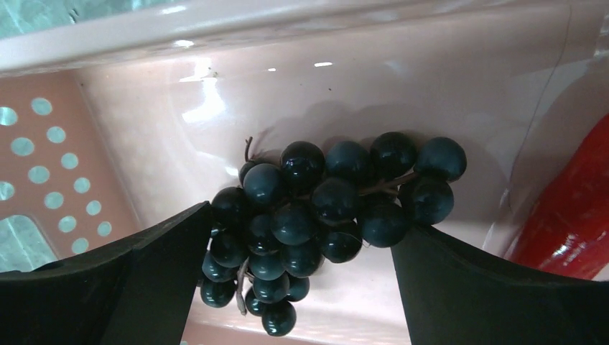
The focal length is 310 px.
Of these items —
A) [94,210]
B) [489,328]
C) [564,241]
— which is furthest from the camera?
[94,210]

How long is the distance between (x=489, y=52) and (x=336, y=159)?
0.217 feet

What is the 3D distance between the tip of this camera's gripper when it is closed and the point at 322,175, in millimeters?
26

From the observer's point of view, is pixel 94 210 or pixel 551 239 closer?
pixel 551 239

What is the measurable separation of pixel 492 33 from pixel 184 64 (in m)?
0.125

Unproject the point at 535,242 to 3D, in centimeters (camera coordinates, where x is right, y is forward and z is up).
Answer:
(9.0, 12.3, -2.8)

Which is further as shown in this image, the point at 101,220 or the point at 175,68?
the point at 101,220

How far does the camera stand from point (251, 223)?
13.8cm

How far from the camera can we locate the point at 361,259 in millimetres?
168

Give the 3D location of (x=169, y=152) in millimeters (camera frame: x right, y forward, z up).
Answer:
(-77, 169, 10)

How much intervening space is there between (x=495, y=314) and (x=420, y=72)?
0.284 ft

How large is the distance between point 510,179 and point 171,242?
0.438 feet

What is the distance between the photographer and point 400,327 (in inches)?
7.24

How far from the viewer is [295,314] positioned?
6.52 inches

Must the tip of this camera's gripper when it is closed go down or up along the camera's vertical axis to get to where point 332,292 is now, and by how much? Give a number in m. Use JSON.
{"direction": "down", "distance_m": 0.054}

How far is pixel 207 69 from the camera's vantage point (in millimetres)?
140

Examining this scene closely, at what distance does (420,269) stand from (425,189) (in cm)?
2.9

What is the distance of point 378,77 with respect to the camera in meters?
0.123

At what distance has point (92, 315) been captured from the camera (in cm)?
6.8

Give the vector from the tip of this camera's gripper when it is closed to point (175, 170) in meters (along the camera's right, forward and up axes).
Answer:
(-0.070, 0.025, 0.019)

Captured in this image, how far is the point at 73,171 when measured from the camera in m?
0.164

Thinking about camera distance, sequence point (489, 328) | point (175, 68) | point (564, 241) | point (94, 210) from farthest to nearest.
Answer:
1. point (94, 210)
2. point (175, 68)
3. point (564, 241)
4. point (489, 328)

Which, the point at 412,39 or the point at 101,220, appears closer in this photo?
the point at 412,39

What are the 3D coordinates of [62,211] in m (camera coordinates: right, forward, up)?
(-0.128, 0.160, -0.021)

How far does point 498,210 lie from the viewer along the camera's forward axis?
13.5 cm

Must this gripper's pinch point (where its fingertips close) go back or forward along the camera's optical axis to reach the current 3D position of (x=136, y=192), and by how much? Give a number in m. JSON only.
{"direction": "forward", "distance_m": 0.041}

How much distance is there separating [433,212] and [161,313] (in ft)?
0.323
